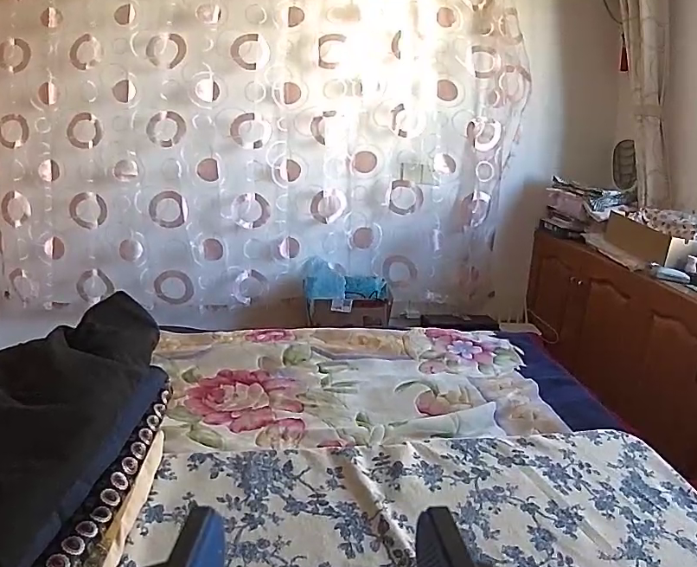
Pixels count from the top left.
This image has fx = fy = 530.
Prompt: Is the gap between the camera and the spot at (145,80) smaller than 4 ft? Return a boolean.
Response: False

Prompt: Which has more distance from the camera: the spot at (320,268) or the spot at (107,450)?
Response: spot at (320,268)

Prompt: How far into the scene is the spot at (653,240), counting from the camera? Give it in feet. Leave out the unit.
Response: 5.5

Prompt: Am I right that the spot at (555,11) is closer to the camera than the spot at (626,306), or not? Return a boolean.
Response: False

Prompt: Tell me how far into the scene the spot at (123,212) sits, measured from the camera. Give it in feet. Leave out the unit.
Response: 6.4

